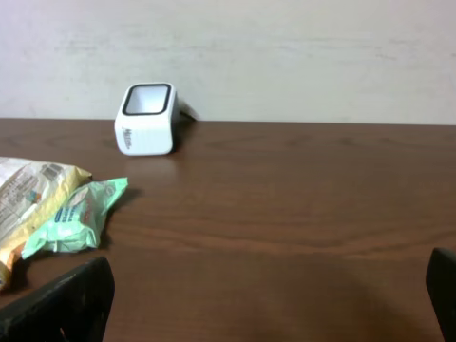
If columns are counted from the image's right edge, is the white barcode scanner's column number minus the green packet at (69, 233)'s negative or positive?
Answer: Negative
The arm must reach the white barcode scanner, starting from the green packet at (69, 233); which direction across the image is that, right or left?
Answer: Right
